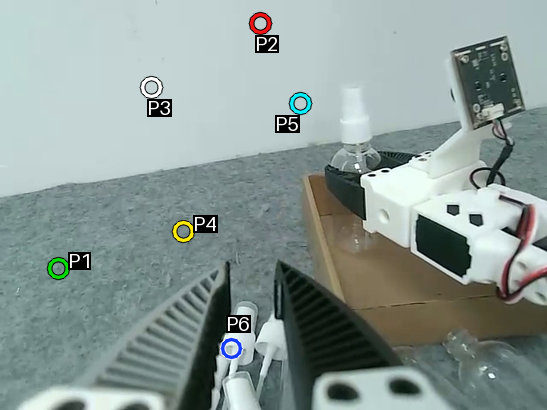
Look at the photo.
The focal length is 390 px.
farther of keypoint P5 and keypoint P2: keypoint P5
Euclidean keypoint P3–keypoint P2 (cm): 17
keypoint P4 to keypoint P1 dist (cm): 14
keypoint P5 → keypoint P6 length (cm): 40
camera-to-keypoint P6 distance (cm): 30
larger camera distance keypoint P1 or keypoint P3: keypoint P3
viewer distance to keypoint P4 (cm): 47
